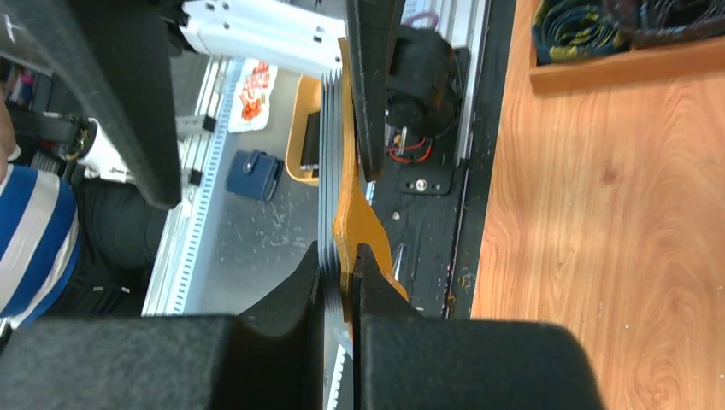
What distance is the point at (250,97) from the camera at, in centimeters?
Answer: Looking through the camera, the point at (250,97) is about 67.8 cm away.
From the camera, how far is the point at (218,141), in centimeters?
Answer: In camera coordinates, the point at (218,141) has a depth of 70.9 cm.
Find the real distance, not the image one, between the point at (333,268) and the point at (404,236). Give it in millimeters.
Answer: Straight-line distance, the point at (333,268) to the point at (404,236): 357 mm.
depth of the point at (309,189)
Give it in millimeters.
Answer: Looking through the camera, the point at (309,189) is about 558 mm away.
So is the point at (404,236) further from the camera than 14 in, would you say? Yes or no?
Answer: Yes
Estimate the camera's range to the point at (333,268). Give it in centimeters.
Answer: The point at (333,268) has a depth from the camera of 11.1 cm.
